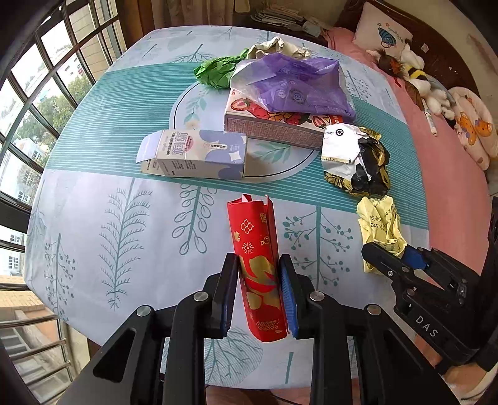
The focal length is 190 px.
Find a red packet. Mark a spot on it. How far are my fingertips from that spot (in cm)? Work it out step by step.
Where the fingertips would meet: at (255, 262), depth ≈ 13.1 cm
Red packet: at (251, 220), depth ≈ 10.0 cm
Forward = object depth − fingertip depth = 10.0 − 13.1 = -3.1 cm
Right of the fingertips ≈ -0.2 cm
Down from the fingertips ≈ -3.1 cm
Total distance = √(forward² + right² + down²) = √((-3.1)² + (-0.2)² + (-3.1)²) = 4.4 cm
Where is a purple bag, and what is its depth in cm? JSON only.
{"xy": [282, 83], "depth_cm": 16.9}
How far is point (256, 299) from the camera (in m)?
0.099
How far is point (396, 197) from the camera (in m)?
0.229
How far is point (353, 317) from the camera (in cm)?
6.3
